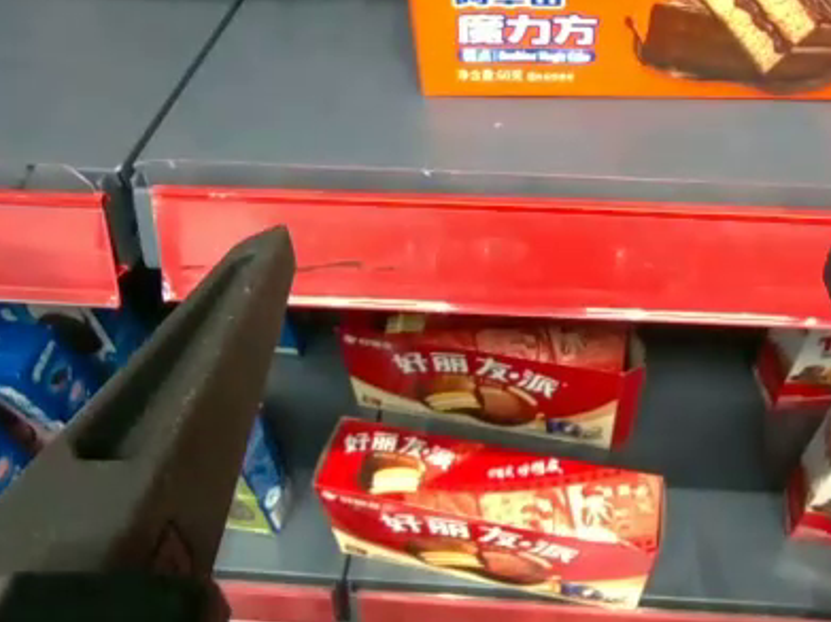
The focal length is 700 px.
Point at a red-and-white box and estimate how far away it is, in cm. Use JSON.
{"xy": [464, 508], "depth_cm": 48.4}
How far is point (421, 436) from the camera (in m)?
0.522
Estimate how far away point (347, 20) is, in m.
0.313
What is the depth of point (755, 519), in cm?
59.0
